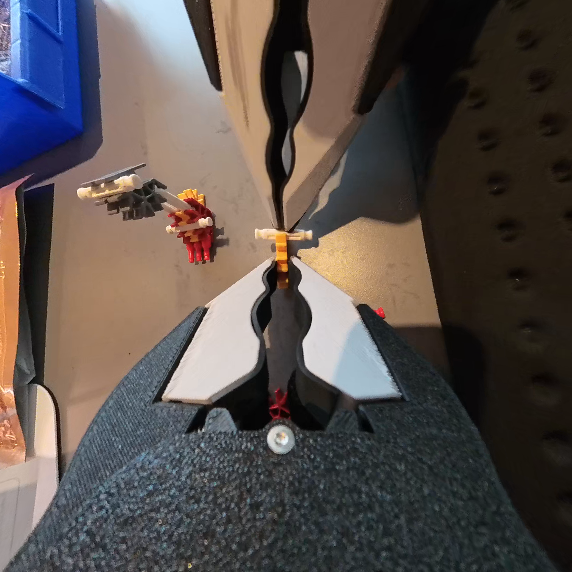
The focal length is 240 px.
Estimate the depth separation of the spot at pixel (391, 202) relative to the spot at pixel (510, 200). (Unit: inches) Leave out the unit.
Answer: 1.3
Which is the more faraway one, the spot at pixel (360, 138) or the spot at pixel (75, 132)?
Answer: spot at pixel (75, 132)
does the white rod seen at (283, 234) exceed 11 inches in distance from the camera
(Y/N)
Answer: N
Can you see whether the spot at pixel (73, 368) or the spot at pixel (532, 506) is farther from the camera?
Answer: spot at pixel (73, 368)
